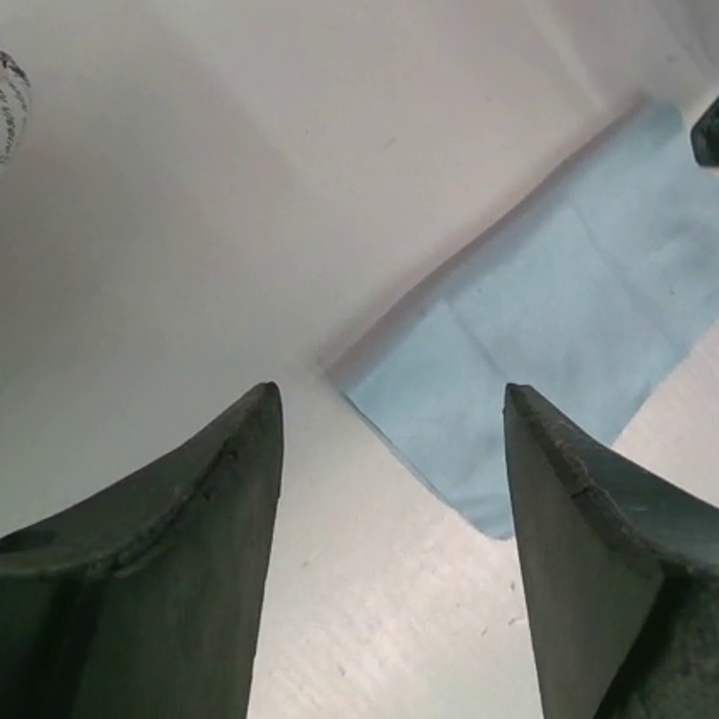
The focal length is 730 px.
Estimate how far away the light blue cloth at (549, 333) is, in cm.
23.7
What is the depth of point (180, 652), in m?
0.079
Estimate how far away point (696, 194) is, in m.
0.238
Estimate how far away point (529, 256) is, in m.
0.225
